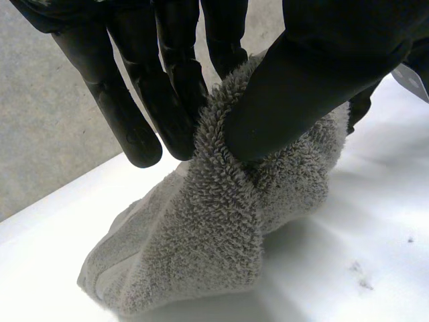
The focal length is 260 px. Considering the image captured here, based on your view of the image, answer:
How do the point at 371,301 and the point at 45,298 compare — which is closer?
the point at 371,301

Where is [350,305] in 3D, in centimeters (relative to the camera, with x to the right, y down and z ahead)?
(9.7, 10.1, 18.6)

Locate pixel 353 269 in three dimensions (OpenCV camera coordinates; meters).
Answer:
(0.109, 0.084, 0.206)

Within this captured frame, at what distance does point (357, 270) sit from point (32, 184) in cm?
76.8

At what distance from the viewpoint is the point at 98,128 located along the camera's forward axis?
719 mm

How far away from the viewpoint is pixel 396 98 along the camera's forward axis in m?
0.400

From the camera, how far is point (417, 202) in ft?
0.767

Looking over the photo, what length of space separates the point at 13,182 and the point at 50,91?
0.255 m

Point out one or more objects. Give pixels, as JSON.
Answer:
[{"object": "towel", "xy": [202, 255]}]

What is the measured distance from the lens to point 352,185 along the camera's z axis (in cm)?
28.2

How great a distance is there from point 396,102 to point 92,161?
71.2 centimetres

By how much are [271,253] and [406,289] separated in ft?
0.344

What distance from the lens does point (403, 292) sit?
0.591 feet

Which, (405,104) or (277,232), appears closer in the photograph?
(277,232)

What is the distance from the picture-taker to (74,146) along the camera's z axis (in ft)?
2.311

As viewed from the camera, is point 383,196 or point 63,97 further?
point 63,97

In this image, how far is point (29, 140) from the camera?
658mm

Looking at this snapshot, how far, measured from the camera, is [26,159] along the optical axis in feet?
2.187
